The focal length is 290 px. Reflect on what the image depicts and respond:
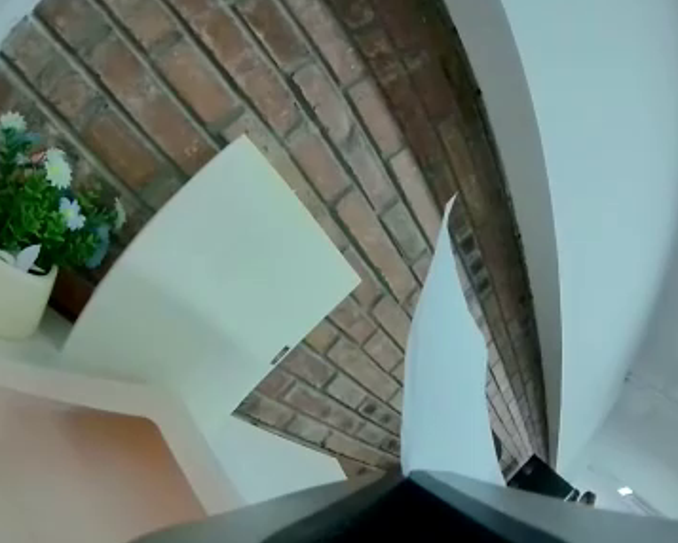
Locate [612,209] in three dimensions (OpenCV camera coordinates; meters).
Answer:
(0.670, -0.192, 0.533)

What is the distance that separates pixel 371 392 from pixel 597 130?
713 mm

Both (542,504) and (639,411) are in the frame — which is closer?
(542,504)

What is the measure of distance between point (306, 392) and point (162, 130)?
46.4 cm

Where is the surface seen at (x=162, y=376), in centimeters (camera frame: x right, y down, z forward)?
(-22.8, 12.3, 33.0)

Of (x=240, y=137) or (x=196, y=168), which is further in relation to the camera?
(x=196, y=168)

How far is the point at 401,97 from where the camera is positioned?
16.41 inches

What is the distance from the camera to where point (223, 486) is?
0.750 feet

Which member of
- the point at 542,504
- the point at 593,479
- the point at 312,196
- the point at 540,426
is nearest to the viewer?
the point at 542,504

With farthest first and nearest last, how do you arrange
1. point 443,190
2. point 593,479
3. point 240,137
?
point 593,479, point 443,190, point 240,137

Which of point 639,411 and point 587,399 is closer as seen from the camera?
point 587,399

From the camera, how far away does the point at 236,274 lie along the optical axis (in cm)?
33.3

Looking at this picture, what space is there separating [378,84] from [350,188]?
0.161 meters

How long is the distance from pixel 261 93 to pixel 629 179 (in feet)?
2.855

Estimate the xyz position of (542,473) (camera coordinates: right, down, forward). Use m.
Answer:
(1.205, 1.208, 1.183)

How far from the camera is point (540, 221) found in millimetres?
477

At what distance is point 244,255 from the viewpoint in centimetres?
33.0

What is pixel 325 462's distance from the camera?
1.773 ft

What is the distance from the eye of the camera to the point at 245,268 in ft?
1.103

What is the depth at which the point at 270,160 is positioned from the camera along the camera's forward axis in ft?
1.250

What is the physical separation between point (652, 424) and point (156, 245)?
418.8 centimetres

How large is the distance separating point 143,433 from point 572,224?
745mm

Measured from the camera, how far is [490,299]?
66.4 cm
